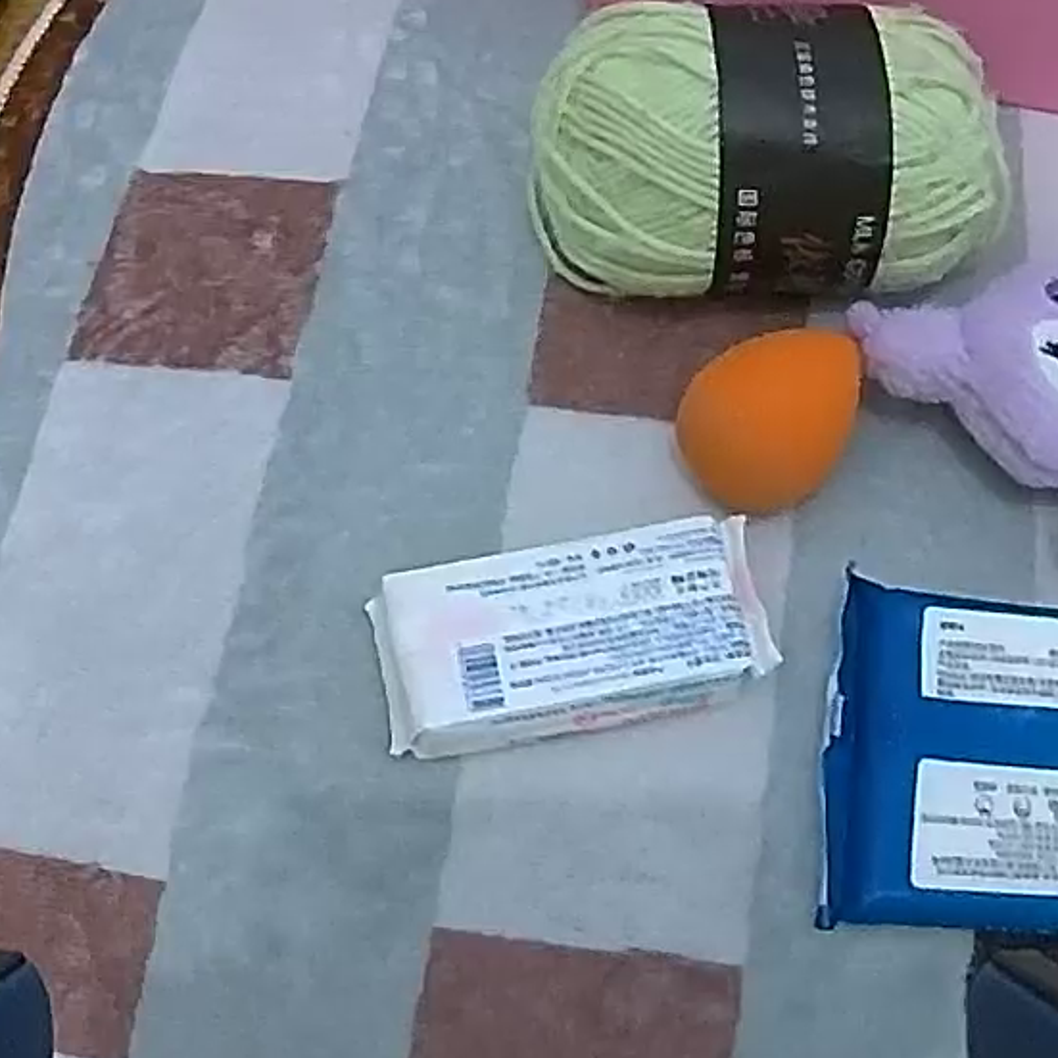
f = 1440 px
To push the blue tissue pack located at (1020, 769) off the nearer of the photo's left and right edges, which side of it do I poke, left or right?
Answer: left
If I flick the blue tissue pack located at (1020, 769) sideways toward whichever left-or-right border of the image is farthest, does it go right or left?
Answer: left
